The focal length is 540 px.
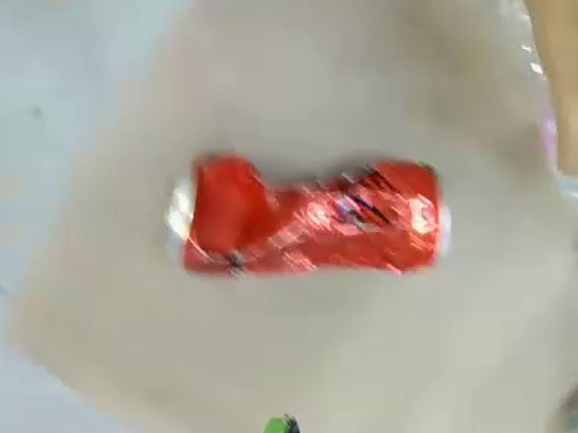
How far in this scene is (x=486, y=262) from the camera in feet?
0.965

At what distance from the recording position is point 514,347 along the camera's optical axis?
0.306 m

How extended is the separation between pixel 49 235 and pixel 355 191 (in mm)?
169

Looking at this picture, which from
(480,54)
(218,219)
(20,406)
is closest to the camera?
(218,219)

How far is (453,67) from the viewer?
0.272 m

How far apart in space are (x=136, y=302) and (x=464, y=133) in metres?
0.202

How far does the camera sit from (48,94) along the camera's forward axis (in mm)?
265

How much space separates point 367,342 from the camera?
301mm

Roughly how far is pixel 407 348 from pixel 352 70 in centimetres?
16.0

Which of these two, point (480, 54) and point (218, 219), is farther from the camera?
point (480, 54)

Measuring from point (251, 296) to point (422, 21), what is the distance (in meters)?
0.174

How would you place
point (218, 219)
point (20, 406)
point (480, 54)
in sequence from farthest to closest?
point (20, 406) > point (480, 54) > point (218, 219)

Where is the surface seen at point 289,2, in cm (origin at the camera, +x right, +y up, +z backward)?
(-0.2, 10.9, -26.2)

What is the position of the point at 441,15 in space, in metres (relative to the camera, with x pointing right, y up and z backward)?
(0.078, 0.108, -0.266)

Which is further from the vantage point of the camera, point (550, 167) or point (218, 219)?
point (550, 167)

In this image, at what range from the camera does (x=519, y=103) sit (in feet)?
0.908

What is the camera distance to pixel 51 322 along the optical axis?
0.291m

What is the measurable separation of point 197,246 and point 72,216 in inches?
3.46

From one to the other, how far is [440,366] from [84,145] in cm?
24.0

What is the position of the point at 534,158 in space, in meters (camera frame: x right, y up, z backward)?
(0.137, 0.036, -0.283)

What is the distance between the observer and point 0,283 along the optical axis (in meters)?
0.286

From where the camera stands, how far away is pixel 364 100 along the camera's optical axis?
274 millimetres
